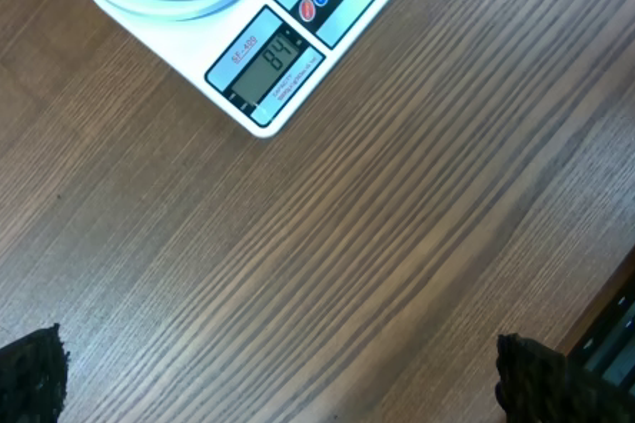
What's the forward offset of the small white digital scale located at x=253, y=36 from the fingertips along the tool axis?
Approximately 26.1 cm

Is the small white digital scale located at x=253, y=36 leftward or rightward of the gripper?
Left

